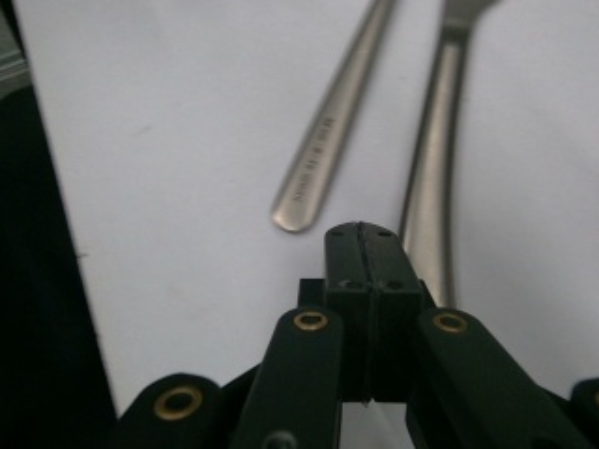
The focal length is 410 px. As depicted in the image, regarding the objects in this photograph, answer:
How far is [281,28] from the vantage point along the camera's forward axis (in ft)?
0.491

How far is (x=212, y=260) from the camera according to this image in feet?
0.392

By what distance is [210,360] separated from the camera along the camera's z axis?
0.109 meters

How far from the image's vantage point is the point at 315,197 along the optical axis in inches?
4.80

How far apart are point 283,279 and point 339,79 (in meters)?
0.071

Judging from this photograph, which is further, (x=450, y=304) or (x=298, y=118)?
(x=298, y=118)

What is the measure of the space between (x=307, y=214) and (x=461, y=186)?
1.81 inches

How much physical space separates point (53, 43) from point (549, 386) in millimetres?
202

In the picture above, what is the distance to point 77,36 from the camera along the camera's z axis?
0.162 m

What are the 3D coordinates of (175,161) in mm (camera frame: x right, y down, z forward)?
(-40, -20, 134)

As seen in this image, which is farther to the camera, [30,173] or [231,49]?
[30,173]

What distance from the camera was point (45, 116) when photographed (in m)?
0.148

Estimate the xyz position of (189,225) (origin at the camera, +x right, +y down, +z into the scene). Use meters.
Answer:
(-0.033, 0.000, 0.125)

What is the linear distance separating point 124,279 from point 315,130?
0.073m

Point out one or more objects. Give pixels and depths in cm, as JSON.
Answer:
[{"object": "fork handle", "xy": [332, 131], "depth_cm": 12.9}, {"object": "knife handle", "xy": [429, 188], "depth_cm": 11.9}]

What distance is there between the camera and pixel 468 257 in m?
0.110

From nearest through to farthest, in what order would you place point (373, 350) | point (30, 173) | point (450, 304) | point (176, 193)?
point (373, 350)
point (450, 304)
point (176, 193)
point (30, 173)

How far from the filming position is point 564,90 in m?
0.125
